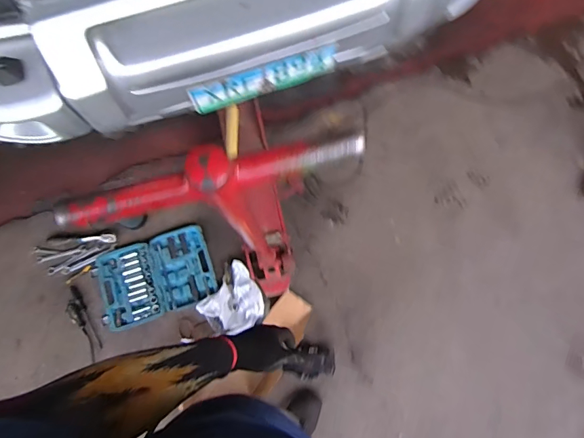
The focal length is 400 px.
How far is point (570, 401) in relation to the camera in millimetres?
1319

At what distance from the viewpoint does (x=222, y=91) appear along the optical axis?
40.30 inches

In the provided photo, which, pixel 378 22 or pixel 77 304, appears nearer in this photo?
pixel 378 22

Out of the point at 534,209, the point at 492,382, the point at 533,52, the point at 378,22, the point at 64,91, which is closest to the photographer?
the point at 64,91

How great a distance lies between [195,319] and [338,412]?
58.3cm

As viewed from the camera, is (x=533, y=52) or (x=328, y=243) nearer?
(x=328, y=243)

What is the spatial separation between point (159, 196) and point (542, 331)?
59.49 inches

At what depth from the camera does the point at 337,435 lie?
4.312ft

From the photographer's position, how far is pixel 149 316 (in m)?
1.408

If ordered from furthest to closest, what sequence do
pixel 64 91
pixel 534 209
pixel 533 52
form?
1. pixel 533 52
2. pixel 534 209
3. pixel 64 91

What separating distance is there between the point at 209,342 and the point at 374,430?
993 millimetres

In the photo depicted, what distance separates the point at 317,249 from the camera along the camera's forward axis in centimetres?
149.1

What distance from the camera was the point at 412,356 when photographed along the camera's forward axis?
1373 millimetres

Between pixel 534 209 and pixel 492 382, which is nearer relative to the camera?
pixel 492 382

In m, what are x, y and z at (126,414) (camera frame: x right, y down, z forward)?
(-0.169, 0.200, 0.413)

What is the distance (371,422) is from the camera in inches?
52.20

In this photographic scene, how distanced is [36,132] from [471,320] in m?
1.447

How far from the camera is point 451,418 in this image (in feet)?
4.319

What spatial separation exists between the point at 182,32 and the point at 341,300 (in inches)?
38.92

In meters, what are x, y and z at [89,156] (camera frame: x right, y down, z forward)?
(-0.804, -0.249, 1.605)

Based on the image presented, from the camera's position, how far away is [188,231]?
1.501 meters

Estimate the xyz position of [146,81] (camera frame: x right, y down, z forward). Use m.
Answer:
(-0.324, -0.308, 0.903)

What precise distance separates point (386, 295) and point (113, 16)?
1154 millimetres
